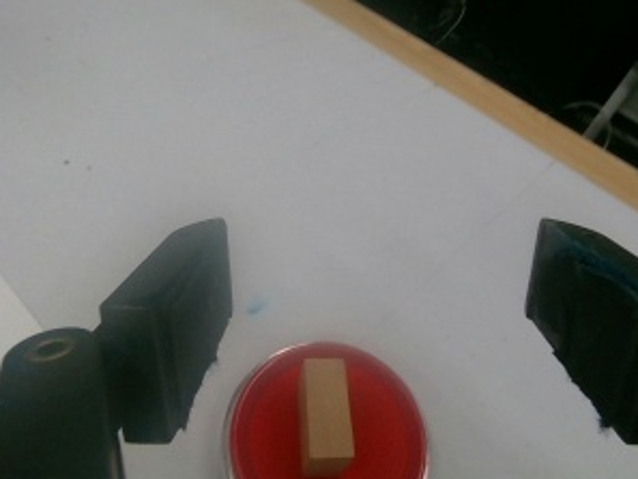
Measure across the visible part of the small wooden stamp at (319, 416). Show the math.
Real size: about 1.7 cm
Edges: (301, 416), (351, 416)
Size in pixels = 351 - 301 = 50 px
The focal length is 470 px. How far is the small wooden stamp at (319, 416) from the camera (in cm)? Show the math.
Distance from the camera = focal length * real size / size in pixels = 470 * 1.7 / 50 = 16.0 cm
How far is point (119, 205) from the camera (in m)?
0.247
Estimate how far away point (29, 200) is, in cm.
23.7
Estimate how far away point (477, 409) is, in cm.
21.3
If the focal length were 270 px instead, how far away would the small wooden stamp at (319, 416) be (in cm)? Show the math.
Distance from the camera = focal length * real size / size in pixels = 270 * 1.7 / 50 = 9.2 cm
